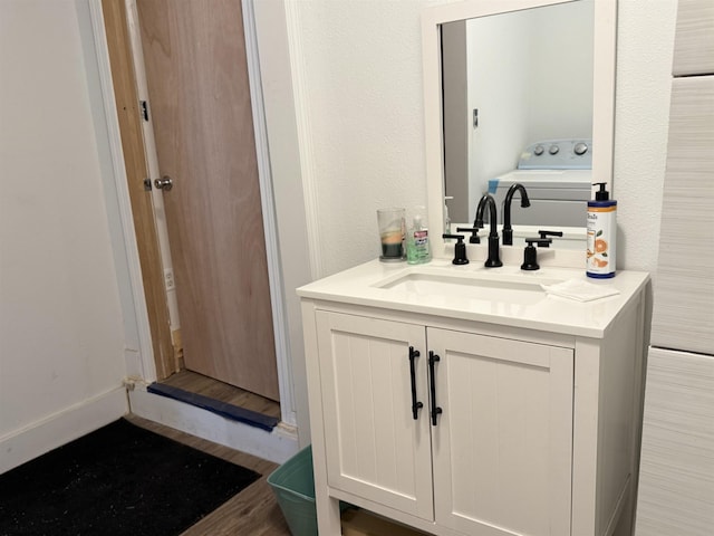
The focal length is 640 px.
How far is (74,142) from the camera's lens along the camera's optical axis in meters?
2.67

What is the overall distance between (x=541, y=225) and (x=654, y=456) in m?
0.72

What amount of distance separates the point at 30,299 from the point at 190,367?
753 millimetres

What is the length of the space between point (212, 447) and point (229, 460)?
0.15 meters

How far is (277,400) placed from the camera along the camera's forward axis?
2.61m

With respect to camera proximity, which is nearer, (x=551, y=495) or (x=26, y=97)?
(x=551, y=495)

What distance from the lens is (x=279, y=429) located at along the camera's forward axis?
2.40 metres

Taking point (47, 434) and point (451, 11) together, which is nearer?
point (451, 11)

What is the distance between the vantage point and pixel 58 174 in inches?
103

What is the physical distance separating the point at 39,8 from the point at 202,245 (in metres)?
1.11

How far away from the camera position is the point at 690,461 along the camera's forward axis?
3.67 ft

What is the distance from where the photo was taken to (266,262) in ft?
8.14

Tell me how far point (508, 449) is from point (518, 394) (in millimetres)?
138

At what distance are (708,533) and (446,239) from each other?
100 cm

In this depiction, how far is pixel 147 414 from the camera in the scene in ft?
9.45

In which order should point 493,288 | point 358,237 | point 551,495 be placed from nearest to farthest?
point 551,495, point 493,288, point 358,237

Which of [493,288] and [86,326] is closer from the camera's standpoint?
[493,288]

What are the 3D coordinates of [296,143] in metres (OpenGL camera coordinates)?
(-0.19, 0.39, -2.02)

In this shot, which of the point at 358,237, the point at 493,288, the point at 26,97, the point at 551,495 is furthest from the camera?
the point at 26,97

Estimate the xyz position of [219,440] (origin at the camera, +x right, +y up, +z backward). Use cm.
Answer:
(-56, -71, -261)

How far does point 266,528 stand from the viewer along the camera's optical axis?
6.82 feet

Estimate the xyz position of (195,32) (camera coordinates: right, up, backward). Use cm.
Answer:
(-61, 89, -241)

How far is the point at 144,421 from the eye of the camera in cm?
287
